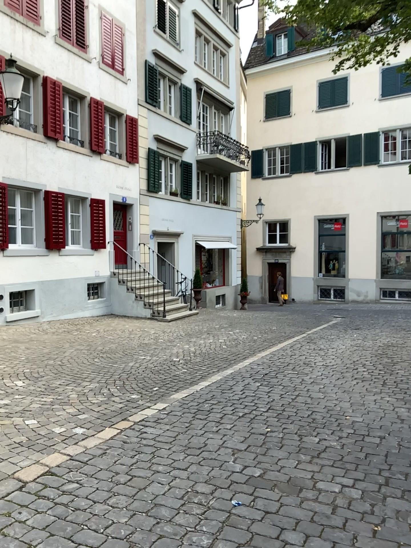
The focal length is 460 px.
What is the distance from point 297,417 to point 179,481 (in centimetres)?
158

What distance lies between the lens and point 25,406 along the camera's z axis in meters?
4.28

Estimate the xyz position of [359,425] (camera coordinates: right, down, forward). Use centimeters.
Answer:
(132, 133, 394)

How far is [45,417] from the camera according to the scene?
403cm

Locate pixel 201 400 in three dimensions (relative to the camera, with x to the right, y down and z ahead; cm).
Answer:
(-5, 131, 466)

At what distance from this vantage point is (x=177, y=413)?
426 cm

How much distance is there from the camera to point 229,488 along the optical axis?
112 inches

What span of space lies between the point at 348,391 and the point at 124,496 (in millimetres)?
2995

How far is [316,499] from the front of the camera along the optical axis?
272cm

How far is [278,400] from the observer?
4656 mm

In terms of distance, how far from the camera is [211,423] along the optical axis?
3.98 meters

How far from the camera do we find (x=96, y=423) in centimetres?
393

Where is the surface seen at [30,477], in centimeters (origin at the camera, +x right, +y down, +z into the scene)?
(-114, 133, 295)

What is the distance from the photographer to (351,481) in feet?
9.61
